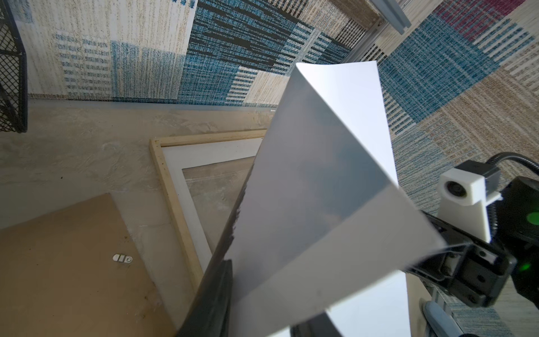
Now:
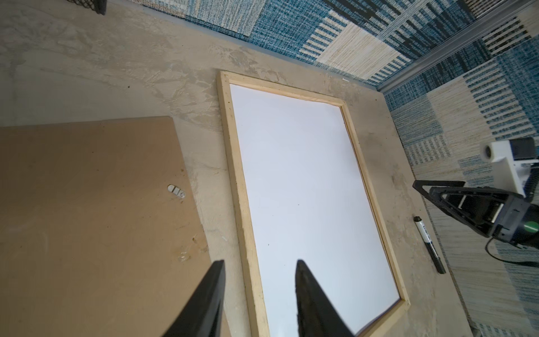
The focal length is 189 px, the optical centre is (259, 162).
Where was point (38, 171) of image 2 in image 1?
out of view
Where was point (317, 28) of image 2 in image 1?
[233, 80]
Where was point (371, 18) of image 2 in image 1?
[275, 65]
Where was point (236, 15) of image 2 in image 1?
[160, 86]
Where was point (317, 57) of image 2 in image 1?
[244, 99]
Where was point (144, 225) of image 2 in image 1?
[93, 301]
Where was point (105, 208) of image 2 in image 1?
[49, 298]
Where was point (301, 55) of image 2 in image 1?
[228, 101]
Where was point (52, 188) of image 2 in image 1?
out of view
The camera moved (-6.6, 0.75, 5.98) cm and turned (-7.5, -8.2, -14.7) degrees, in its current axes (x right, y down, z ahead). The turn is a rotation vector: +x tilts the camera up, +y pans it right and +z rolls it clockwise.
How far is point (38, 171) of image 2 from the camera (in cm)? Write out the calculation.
In image 1: out of view, so can't triangulate
Depth by eye ≈ 18.0 cm
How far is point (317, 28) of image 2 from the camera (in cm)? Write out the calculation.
In image 1: (233, 80)
Lens distortion: small, but non-square pixels can throw off triangulation
Depth by eye ≈ 42.8 cm
